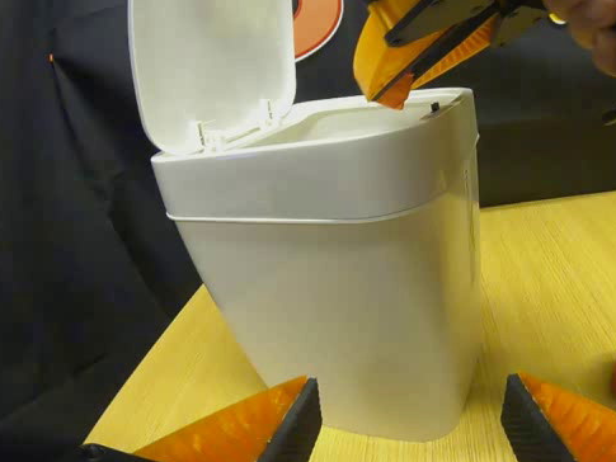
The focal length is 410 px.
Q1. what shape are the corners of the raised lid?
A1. smoothly rounded

Q2. So how far away from us is the open white bin @ [337, 262] in this picture? Give it in centimetres.
A2. 22

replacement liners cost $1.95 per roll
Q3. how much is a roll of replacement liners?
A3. $1.95 per roll

Q4. please estimate depth for the spot at [563, 444]
Give it in centimetres.
A4. 8

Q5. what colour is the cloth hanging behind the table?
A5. the cloth is black.

Q6. What's the z-distance of the spot at [163, 303] from the camera? Give it in centimetres.
A6. 81

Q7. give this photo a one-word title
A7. bin

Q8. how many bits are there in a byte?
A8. eight bits

